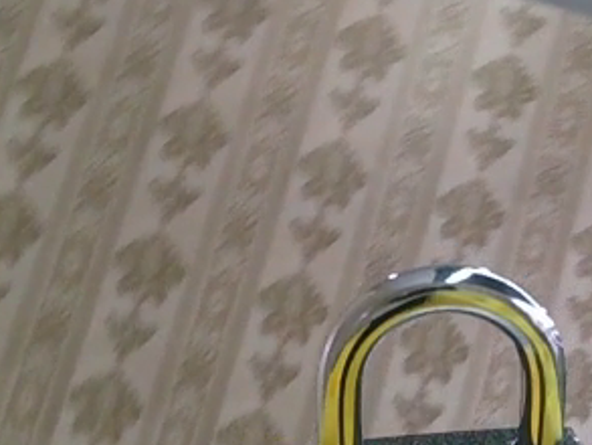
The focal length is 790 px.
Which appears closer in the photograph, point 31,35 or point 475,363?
point 475,363

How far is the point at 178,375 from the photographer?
0.771 m

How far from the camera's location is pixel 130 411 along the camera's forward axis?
30.36 inches

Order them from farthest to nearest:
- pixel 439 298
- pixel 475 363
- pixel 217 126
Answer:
pixel 217 126
pixel 475 363
pixel 439 298

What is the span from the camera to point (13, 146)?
810mm

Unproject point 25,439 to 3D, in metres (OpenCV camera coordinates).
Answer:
(-0.245, 0.200, 0.776)

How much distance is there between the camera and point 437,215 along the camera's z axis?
30.26 inches

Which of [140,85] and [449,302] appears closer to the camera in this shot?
[449,302]

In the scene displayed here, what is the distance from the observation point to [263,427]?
0.759 metres

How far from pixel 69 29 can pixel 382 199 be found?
35.1 centimetres

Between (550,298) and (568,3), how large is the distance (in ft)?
5.825

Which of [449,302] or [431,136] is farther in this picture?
[431,136]

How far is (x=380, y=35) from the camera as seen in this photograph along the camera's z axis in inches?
31.28

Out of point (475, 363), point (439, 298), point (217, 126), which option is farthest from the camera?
point (217, 126)

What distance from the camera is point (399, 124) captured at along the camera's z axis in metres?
0.782

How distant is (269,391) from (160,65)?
33.5 cm

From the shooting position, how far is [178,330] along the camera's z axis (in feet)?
2.548

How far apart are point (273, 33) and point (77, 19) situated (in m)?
0.192

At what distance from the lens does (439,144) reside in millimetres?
777

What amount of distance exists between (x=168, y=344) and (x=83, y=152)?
0.203 meters

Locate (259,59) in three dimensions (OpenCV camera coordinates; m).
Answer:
(-0.034, -0.162, 0.802)

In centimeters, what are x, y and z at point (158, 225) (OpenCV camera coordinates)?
(-12.9, 0.3, 79.0)

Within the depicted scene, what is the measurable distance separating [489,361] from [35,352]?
0.429 metres
